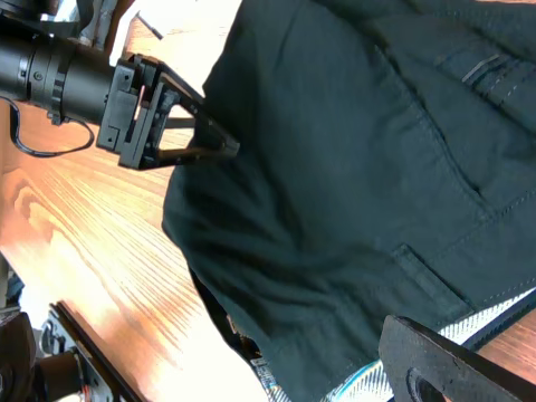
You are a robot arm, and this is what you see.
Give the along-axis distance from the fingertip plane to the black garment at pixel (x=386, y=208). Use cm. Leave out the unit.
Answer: 13.0
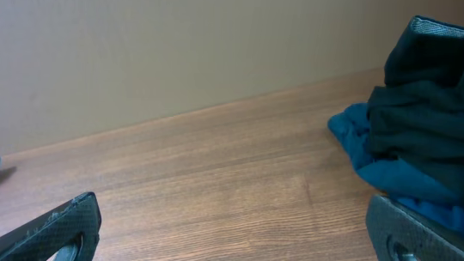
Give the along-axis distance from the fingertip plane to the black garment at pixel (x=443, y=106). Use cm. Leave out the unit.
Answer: 12.9
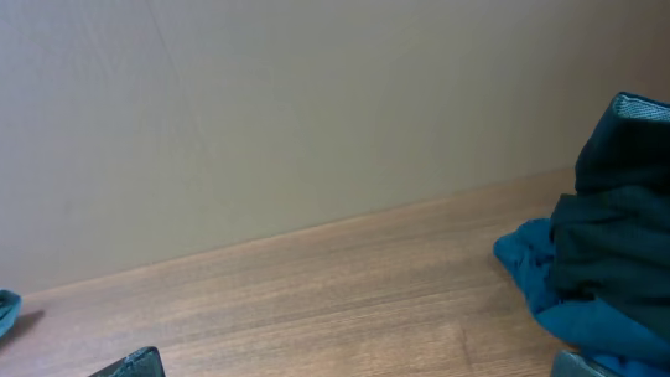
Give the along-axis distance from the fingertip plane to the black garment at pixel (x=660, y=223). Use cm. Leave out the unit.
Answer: 12.9
